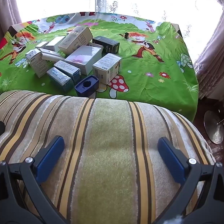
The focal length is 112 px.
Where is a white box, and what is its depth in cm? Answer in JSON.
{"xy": [107, 70], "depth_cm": 22.1}
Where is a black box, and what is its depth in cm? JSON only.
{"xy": [106, 44], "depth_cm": 30.1}
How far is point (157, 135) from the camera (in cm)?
11.5
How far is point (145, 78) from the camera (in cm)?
27.7
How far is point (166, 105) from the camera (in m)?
0.239
